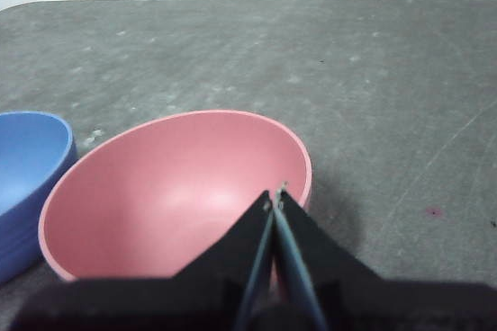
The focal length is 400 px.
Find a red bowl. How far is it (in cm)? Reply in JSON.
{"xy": [154, 195], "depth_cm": 29.2}
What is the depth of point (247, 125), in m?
0.285
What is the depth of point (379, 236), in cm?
27.4
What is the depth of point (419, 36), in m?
0.547
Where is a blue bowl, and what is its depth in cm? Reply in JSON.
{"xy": [28, 150], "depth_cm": 33.6}
